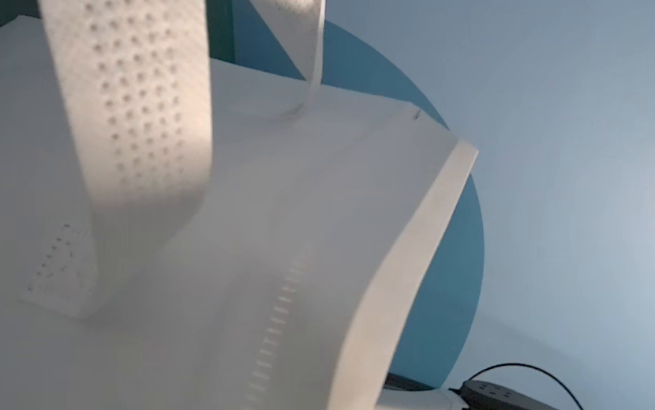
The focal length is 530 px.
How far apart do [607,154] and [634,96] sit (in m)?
0.061

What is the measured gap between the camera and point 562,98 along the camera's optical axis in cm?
56.0

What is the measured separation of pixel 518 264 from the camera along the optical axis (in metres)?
0.670

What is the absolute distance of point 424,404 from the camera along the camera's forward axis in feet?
1.734

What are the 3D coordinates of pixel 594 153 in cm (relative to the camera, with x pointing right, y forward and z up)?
(27.6, 57.8, 5.0)

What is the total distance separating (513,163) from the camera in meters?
0.610

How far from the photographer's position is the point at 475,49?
0.563m

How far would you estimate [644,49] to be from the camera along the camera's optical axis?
51.8 centimetres

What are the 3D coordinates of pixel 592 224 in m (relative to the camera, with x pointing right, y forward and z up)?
(0.290, 0.615, -0.020)

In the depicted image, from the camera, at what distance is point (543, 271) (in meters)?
0.664

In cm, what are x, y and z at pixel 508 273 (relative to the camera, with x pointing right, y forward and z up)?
(22.0, 68.0, -8.0)

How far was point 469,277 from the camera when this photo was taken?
0.700 meters

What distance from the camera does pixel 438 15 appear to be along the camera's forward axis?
0.558m
